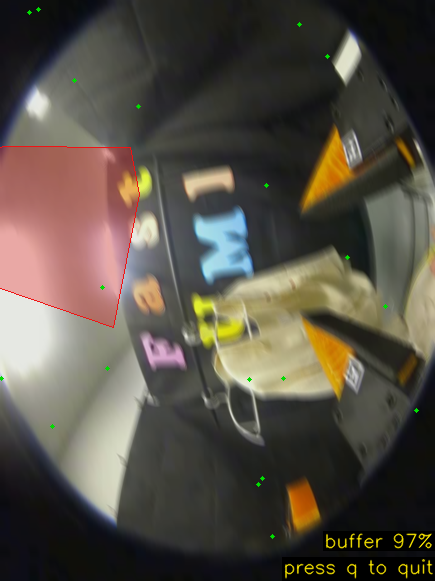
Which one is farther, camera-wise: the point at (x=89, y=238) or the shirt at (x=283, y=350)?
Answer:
The point at (x=89, y=238)
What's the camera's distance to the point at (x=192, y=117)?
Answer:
0.70 metres
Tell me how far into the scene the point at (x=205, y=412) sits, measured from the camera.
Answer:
1.23 metres
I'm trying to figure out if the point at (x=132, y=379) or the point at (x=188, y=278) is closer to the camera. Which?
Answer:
The point at (x=188, y=278)
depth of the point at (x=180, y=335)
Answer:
1.20 metres
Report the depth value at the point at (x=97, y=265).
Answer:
2.43 metres
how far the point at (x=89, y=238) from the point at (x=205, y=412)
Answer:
2.77 metres
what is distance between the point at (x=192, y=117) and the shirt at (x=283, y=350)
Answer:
1.12 metres
